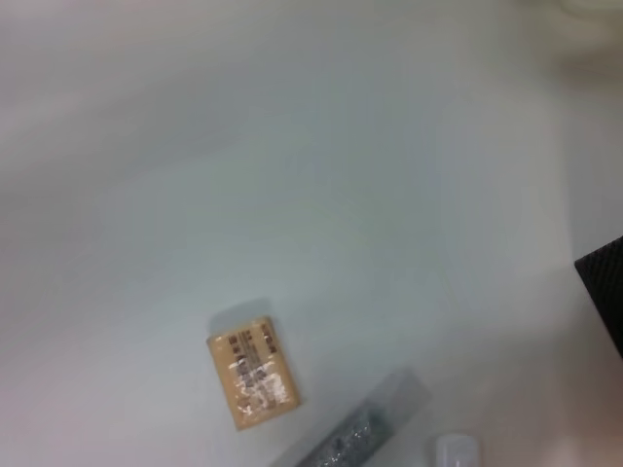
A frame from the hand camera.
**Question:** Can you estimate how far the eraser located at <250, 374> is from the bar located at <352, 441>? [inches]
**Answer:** approximately 1.6 inches

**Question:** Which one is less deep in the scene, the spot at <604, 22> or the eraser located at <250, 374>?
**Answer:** the eraser located at <250, 374>

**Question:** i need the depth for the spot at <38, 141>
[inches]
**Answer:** approximately 9.0 inches

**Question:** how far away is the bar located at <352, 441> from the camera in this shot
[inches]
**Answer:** approximately 7.5 inches

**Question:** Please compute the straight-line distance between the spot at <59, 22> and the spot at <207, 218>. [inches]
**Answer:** approximately 4.2 inches

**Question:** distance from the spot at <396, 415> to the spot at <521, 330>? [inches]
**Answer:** approximately 2.2 inches

